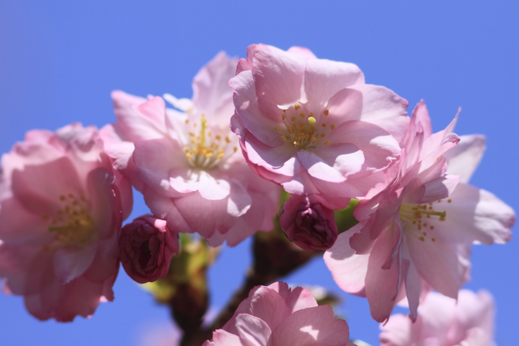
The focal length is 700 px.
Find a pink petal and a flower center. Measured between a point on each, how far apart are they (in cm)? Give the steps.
Pink petal: at (383, 277), depth ≈ 13.8 cm
Flower center: at (303, 128), depth ≈ 14.8 cm
Offset in the image plane ≈ 3.4 cm
Depth offset = 14.8 - 13.8 = 1.0 cm
Total distance = √(offset in the image plane² + depth offset²) = √(3.4² + 1.0²) = 3.5 cm
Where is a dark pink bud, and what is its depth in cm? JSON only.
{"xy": [147, 248], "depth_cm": 13.3}
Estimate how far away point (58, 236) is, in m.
0.15
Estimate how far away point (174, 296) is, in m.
0.18
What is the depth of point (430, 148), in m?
0.14
